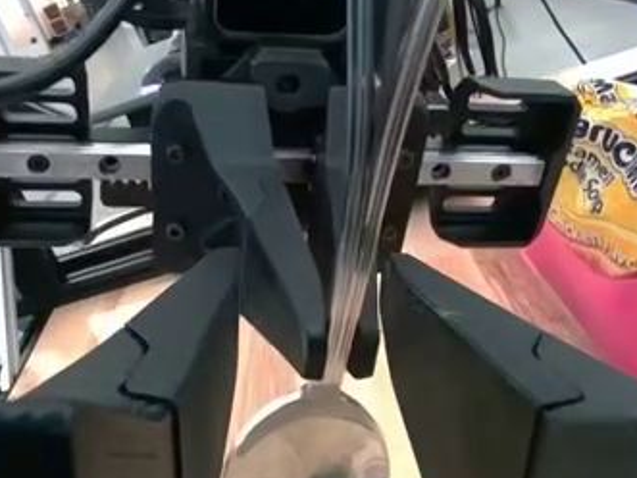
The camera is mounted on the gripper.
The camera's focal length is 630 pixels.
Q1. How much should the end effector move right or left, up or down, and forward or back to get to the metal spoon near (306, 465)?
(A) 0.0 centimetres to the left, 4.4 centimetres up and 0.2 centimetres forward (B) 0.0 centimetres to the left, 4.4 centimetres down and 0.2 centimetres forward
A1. (B)

